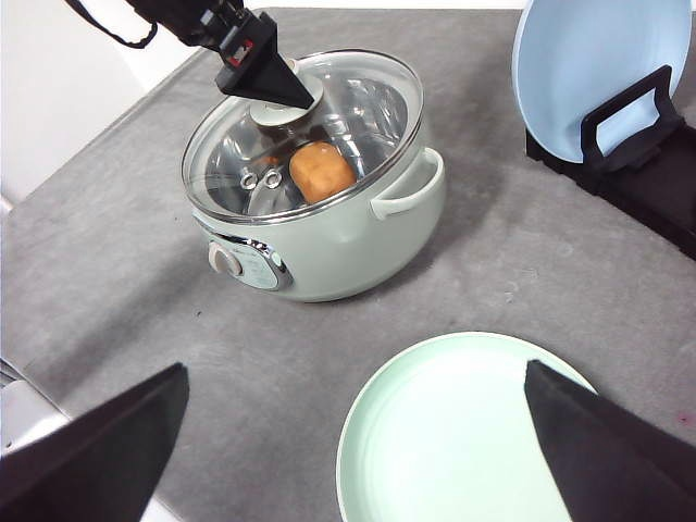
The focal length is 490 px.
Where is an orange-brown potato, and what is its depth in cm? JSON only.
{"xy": [320, 171], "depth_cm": 48.1}
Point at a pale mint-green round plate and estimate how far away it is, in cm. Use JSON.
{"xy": [438, 446], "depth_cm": 37.7}
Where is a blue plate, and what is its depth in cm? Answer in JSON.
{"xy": [581, 49], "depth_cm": 46.9}
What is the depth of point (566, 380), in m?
0.110
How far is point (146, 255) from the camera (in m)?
0.629
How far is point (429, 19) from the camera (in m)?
0.805
